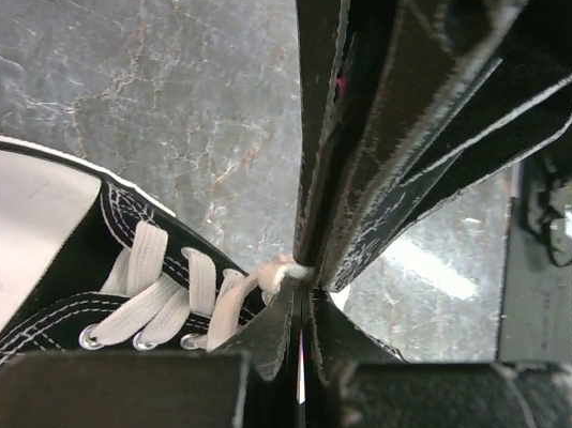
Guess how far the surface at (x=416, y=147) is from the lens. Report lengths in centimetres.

7.3 centimetres

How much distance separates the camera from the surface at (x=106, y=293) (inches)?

5.5 inches

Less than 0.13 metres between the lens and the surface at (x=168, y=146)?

no

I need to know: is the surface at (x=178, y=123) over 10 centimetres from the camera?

yes

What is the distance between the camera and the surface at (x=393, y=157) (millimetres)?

75 millimetres

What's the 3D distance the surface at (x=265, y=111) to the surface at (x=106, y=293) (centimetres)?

14.7 centimetres

